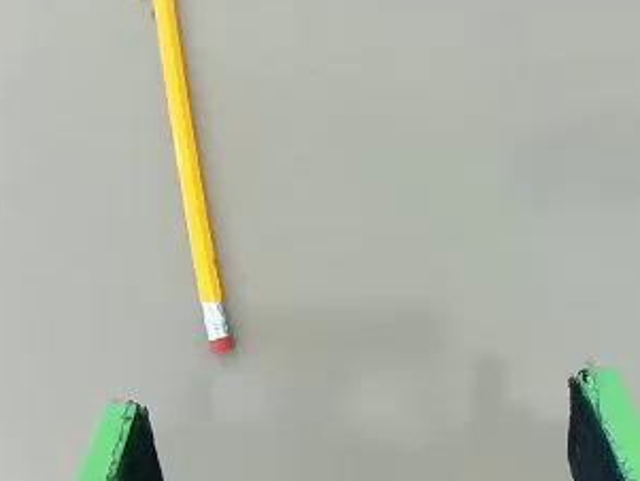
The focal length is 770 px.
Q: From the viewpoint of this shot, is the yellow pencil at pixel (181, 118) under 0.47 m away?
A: yep
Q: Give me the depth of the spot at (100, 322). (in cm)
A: 26.8 cm
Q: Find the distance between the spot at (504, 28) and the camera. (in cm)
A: 24.8 cm
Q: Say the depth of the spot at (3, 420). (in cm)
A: 27.3 cm
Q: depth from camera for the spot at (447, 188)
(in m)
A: 0.249 m
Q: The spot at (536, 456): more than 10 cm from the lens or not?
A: yep
